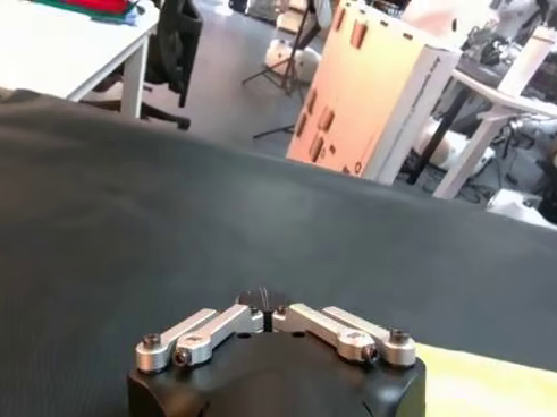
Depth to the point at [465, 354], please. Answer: 25.0cm
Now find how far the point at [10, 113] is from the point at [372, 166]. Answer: 95.6cm
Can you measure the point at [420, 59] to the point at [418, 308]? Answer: 83.3cm
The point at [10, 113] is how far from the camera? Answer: 30.5cm
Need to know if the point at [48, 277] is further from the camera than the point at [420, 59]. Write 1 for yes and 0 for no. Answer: 0
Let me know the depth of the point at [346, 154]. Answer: 124.2cm
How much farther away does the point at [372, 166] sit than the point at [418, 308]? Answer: 83.6cm
